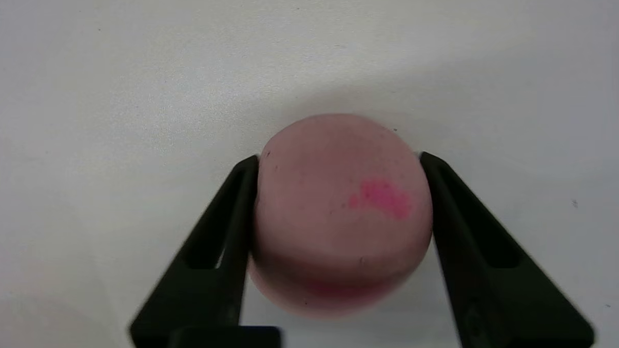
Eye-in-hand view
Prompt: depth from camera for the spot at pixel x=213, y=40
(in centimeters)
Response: 14.2 cm from the camera.

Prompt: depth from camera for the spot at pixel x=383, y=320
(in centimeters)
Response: 15.8 cm from the camera.

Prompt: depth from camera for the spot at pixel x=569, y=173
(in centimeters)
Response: 15.0 cm from the camera.

